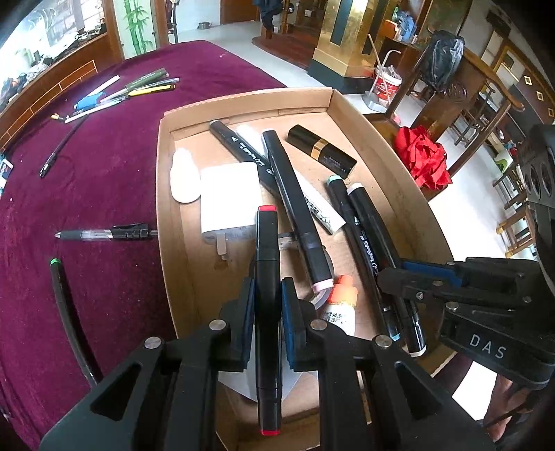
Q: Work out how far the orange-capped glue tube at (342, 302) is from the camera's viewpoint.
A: About 12.8 cm.
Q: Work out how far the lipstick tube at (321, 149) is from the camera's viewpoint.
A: About 19.0 cm.
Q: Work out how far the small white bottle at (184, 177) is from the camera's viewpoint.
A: About 16.5 cm.
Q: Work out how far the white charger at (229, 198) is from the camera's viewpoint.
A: About 15.3 cm.
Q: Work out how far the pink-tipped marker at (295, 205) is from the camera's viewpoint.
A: About 14.7 cm.
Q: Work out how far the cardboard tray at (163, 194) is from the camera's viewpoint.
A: About 15.2 cm.
